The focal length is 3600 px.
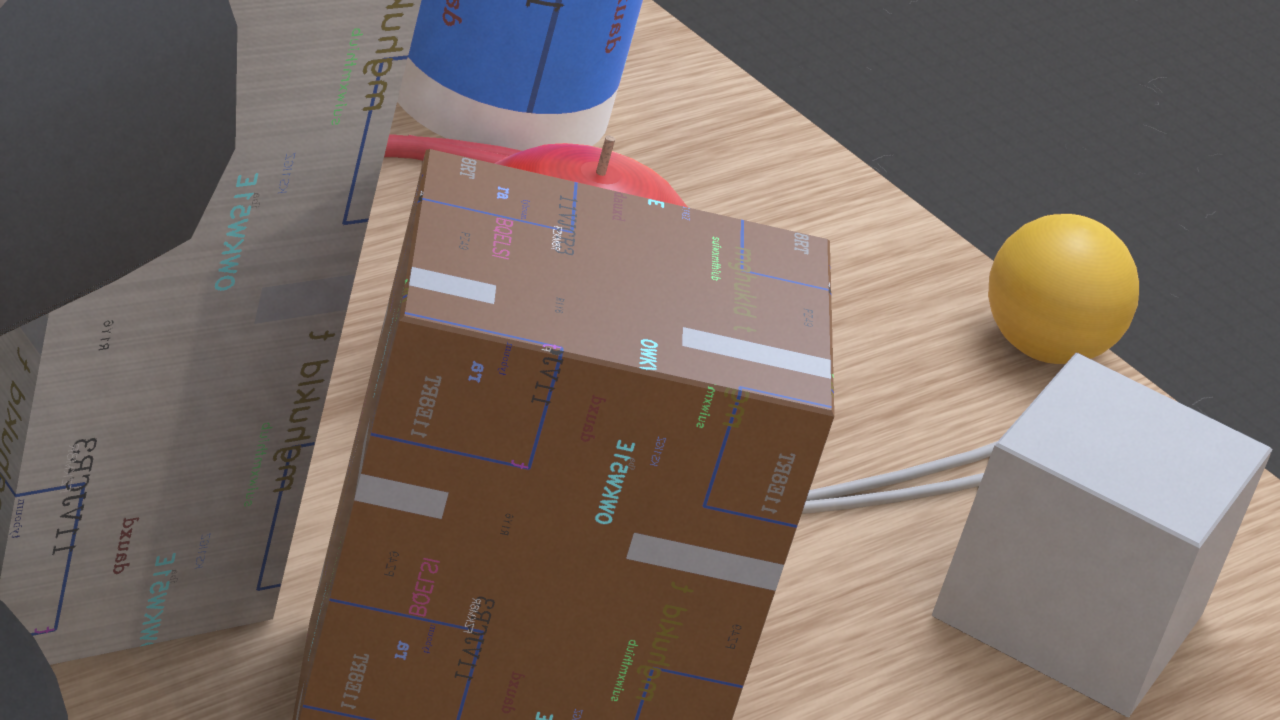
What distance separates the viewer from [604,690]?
2.432 ft

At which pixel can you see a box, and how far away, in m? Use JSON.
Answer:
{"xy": [571, 458], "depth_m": 0.709}

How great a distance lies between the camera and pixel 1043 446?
0.851 metres

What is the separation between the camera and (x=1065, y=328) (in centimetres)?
96.2

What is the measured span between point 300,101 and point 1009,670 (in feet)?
0.812

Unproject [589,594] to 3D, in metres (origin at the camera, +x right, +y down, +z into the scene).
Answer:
(-0.010, 0.047, 0.727)

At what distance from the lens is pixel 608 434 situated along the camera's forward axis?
70.5 cm

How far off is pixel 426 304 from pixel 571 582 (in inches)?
2.69

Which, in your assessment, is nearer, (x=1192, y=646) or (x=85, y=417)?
(x=85, y=417)

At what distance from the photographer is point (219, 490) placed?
0.779 m

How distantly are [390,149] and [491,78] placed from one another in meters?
0.034

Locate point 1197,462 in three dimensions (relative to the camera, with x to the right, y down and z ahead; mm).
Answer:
(133, 25, 862)

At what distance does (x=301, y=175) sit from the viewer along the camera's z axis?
2.414ft

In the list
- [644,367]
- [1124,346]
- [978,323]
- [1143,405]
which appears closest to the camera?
[644,367]

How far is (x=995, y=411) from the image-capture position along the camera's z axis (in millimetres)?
959

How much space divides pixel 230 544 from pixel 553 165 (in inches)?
5.71

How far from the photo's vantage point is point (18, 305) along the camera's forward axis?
62.4 centimetres

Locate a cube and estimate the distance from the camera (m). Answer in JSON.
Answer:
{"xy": [1100, 532], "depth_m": 0.844}

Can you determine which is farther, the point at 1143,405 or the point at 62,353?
the point at 1143,405
